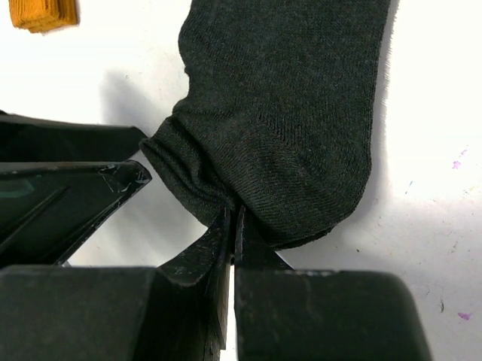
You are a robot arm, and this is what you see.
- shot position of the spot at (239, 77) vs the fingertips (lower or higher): Higher
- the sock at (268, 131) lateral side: Right
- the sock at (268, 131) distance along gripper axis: 0.013 metres
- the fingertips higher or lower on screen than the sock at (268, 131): Lower
